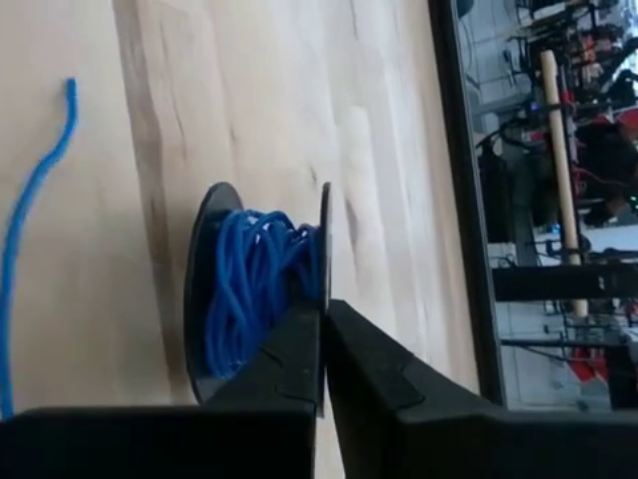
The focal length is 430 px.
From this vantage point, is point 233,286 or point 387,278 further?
point 387,278

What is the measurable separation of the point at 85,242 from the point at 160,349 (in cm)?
4.0

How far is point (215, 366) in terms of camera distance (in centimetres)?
11.5

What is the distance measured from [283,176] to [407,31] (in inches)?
9.44

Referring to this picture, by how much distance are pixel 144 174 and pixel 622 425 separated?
12.7 cm

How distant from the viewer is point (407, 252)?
310 mm

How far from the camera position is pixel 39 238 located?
3.99 inches

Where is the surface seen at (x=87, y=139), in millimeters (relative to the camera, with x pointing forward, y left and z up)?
(115, 65, 28)

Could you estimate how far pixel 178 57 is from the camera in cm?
14.6

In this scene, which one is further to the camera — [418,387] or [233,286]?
[233,286]

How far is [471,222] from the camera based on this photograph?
43.6 cm

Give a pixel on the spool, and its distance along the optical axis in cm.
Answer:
[253, 286], 11.5 cm

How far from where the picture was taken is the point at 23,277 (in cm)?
9.8

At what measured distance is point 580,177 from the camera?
2.811 m

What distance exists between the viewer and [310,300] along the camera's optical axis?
0.110 meters

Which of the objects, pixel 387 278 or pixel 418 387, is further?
pixel 387 278

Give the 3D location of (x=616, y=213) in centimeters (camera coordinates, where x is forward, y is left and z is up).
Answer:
(267.7, -174.0, 15.2)

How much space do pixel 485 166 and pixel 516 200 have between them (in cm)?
23.6
